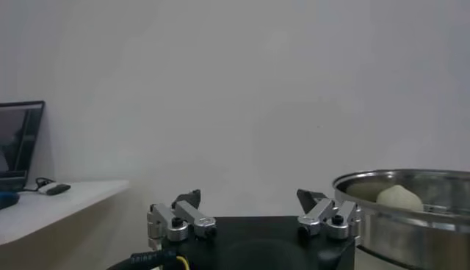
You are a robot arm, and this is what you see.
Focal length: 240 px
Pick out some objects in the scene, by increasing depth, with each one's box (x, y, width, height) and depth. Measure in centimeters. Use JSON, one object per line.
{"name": "silver metal steamer pot", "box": [333, 169, 137, 101], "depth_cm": 26.5}
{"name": "blue computer mouse", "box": [0, 191, 20, 18], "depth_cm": 43.7}
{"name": "white steamed bun", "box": [376, 185, 48, 26], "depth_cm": 45.1}
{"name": "small black device", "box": [22, 177, 48, 19], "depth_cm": 54.6}
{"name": "black laptop", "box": [0, 101, 45, 90], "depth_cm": 64.3}

